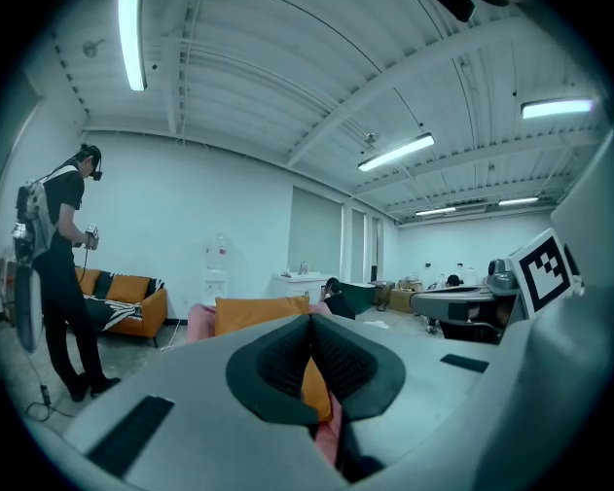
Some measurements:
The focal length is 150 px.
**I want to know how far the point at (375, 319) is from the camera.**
Depth: 2.79 metres.

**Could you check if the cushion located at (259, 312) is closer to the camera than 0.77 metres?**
Yep

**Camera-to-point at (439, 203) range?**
I'd say 3.49 metres.

